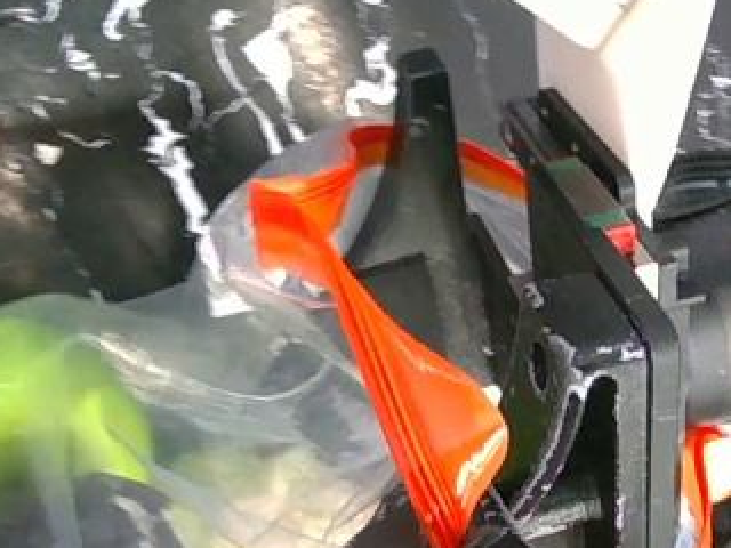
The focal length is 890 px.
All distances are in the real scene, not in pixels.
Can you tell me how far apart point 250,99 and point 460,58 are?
8.9 centimetres

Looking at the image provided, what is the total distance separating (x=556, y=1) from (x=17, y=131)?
192mm

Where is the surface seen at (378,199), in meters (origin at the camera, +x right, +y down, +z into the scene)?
(0.004, -0.019, 0.236)

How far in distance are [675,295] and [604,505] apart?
0.04 metres

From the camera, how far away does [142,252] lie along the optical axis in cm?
30.8

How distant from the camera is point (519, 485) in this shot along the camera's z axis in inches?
5.47

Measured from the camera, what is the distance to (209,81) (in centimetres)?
31.1

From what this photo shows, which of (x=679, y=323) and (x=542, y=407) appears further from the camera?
(x=679, y=323)

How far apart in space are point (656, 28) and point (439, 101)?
0.255 ft

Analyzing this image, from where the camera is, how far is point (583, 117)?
0.575 feet

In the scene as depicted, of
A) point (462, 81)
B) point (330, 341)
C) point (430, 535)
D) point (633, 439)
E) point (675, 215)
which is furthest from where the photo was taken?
point (462, 81)

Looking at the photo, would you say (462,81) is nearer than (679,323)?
No

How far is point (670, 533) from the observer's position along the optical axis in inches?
5.51

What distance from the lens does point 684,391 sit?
13.1 cm

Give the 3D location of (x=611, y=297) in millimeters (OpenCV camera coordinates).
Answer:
(37, 4, 133)

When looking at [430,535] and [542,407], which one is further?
[542,407]

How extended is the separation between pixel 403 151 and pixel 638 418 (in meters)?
0.12

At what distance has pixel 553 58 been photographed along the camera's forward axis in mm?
182

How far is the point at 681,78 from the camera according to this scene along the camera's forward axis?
15.3 centimetres

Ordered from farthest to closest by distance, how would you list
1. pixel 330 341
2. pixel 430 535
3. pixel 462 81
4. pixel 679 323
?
pixel 462 81, pixel 330 341, pixel 679 323, pixel 430 535

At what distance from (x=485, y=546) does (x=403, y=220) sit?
143 millimetres

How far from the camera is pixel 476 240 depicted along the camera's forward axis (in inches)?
9.43

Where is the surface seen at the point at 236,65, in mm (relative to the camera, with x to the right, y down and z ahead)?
(-42, -70, 314)
